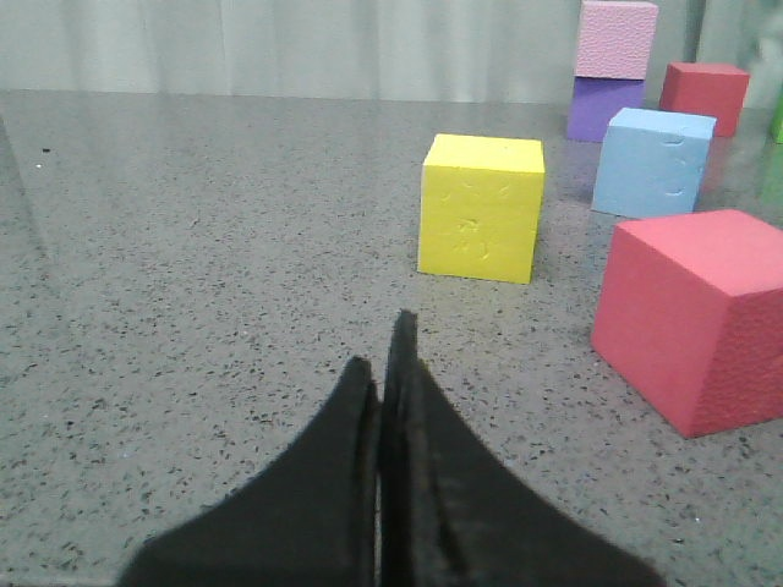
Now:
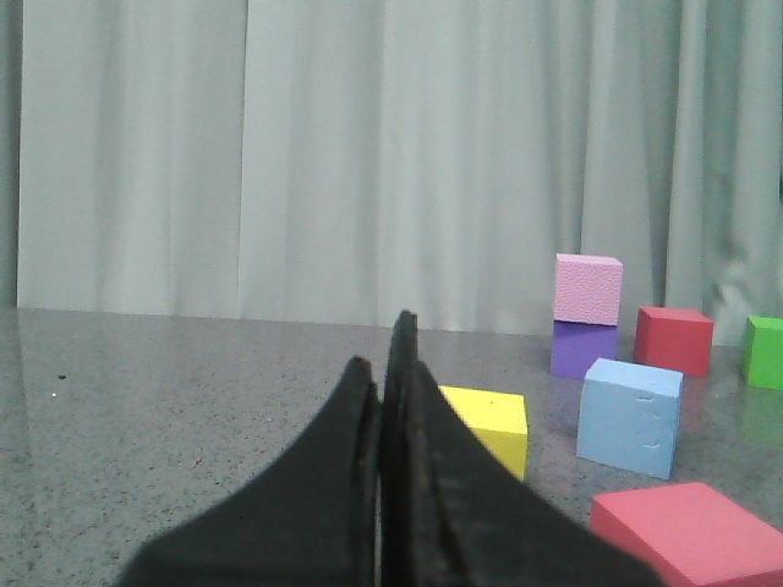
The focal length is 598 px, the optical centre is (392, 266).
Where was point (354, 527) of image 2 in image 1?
on the gripper
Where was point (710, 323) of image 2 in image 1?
[745, 76]
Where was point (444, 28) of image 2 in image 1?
out of view
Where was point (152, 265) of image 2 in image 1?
[127, 36]
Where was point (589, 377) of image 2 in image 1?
[612, 124]
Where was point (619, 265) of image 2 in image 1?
[654, 8]
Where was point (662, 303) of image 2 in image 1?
[693, 60]
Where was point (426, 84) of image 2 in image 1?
out of view
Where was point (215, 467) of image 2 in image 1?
[215, 227]
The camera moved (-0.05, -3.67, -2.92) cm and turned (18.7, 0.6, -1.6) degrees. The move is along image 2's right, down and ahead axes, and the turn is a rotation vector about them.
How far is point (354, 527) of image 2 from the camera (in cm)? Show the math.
In image 1: it moves with the camera, so can't triangulate
Depth ~ 6.3 cm
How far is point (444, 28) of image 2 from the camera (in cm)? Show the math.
In image 1: out of view, so can't triangulate
Depth ~ 73.7 cm
